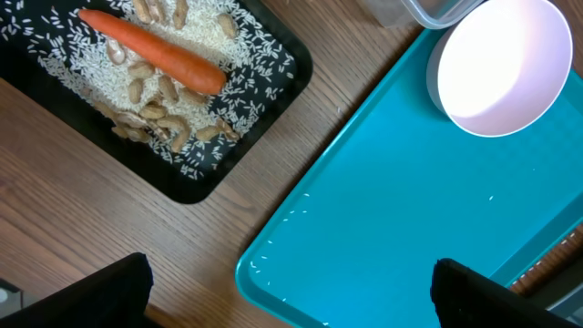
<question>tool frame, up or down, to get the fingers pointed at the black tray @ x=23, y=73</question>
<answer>up</answer>
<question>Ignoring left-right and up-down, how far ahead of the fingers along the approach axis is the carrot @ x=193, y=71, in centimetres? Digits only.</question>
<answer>19.7</answer>
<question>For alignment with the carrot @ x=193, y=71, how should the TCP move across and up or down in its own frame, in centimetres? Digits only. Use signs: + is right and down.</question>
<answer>[-8.6, -3.2]</answer>
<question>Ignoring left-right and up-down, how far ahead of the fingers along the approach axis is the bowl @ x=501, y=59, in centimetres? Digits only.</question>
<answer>23.3</answer>
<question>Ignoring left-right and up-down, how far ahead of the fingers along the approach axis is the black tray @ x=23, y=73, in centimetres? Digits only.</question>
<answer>19.9</answer>
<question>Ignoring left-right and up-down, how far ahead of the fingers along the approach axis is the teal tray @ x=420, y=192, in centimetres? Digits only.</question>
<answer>22.0</answer>
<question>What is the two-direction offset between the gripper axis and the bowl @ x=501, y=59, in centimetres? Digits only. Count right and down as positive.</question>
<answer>[20.5, -3.8]</answer>
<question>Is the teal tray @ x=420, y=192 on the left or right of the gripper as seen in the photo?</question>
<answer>right</answer>
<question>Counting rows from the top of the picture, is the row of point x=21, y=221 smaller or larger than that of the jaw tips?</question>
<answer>smaller</answer>
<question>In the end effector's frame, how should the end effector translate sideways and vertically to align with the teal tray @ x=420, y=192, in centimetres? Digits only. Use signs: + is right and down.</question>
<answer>[14.7, 10.6]</answer>
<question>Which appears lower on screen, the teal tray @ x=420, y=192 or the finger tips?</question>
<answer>the finger tips</answer>
